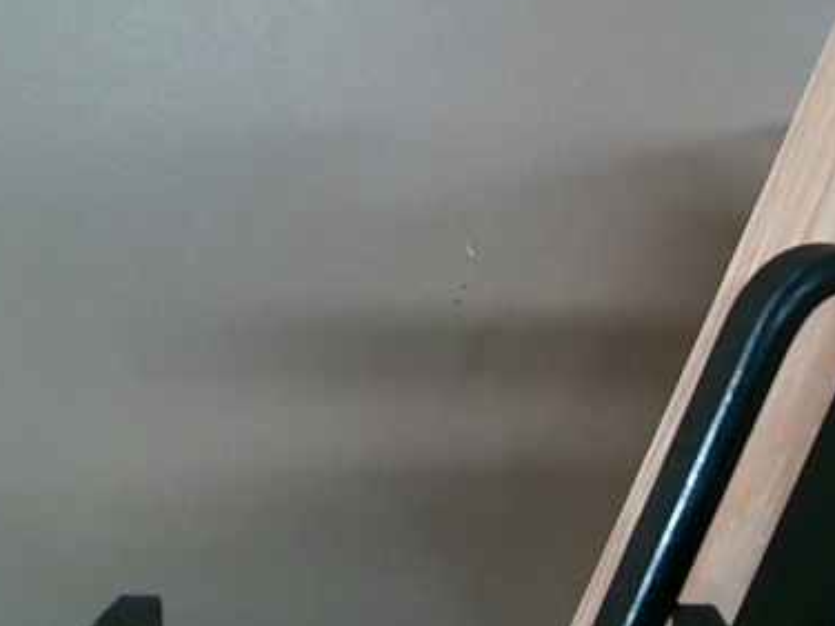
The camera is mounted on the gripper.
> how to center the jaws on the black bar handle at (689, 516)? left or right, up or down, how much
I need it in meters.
Right: 0.047 meters, up: 0.020 meters.
